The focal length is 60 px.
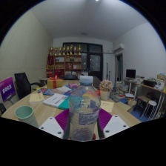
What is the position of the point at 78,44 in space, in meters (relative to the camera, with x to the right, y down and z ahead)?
(-0.297, -2.188, 3.205)

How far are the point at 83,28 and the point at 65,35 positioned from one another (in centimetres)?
113.9

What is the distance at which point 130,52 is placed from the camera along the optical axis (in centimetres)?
199.0

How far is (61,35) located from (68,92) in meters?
3.626

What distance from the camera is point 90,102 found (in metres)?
0.101

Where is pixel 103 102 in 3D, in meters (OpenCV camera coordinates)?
(0.150, 0.150, 0.455)

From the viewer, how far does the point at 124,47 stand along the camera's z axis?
234.0 centimetres

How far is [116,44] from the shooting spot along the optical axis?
300.6cm

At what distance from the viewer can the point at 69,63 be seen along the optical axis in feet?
10.276

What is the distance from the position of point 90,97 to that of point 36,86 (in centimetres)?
272.6

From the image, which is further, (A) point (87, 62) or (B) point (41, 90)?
(A) point (87, 62)

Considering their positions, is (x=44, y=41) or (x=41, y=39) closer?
(x=41, y=39)

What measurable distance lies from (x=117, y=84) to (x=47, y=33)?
393.0 centimetres

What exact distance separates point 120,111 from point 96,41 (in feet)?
13.249

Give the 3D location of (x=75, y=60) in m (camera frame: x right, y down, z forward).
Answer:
(-0.383, -1.142, 3.181)

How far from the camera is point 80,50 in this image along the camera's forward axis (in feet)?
10.099

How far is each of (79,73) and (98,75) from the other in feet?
3.689

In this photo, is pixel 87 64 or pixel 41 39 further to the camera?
pixel 87 64

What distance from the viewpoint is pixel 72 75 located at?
237.2 cm

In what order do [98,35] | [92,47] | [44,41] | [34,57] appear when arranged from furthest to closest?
[92,47] > [98,35] > [44,41] > [34,57]

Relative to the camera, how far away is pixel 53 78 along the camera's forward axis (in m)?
0.787

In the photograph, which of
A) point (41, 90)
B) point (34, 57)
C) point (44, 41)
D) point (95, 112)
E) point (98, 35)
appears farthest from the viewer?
point (98, 35)

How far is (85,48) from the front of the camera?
3.317 meters
